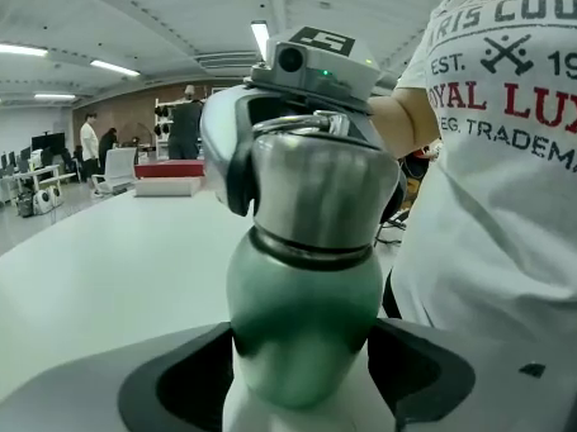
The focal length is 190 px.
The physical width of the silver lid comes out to forty-one millimetres.
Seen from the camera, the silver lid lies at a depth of fifty millimetres.
